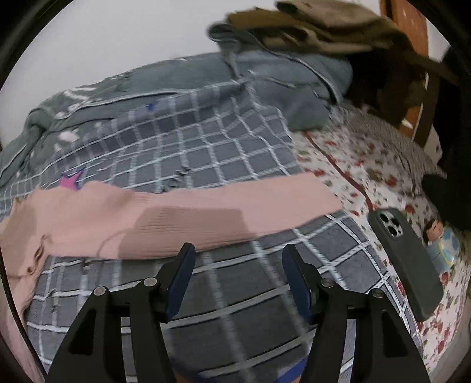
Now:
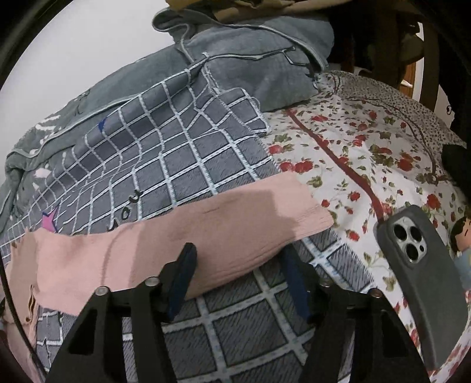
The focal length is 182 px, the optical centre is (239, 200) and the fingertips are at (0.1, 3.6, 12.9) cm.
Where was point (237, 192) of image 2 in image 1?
[275, 181]
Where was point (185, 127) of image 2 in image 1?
[224, 128]
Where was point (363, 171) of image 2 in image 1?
[360, 181]
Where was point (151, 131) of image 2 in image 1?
[192, 124]
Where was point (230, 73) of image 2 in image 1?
[268, 94]
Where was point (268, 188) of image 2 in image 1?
[297, 181]
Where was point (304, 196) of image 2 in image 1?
[324, 189]
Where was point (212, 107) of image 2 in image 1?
[251, 117]
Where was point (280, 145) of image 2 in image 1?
[302, 157]
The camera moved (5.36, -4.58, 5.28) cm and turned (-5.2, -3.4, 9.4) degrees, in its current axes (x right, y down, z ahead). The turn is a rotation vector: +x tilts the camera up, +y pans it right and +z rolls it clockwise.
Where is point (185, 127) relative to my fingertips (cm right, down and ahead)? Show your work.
Match in image 1: (224, 128)
Lens distortion: too large to triangulate
Depth by eye ≈ 27.0 cm
Right of the camera ≈ -8.7 cm
Down from the camera ≈ -11.9 cm
Offset = (right, down, depth) - fingertips = (-8.7, -11.9, 27.0) - (0.1, 3.6, 12.9) = (-8.8, -15.5, 14.1) cm
Between the fingers? no
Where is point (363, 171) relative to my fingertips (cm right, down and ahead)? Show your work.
Match in image 1: (360, 181)
Lens distortion: too large to triangulate
Depth by eye ≈ 15.0 cm
Right of the camera ≈ 12.4 cm
Down from the camera ≈ -2.9 cm
Offset = (right, down, depth) - fingertips = (12.4, -2.9, 15.0) - (0.1, 3.6, 12.9) = (12.3, -6.5, 2.1) cm
Between the fingers? no
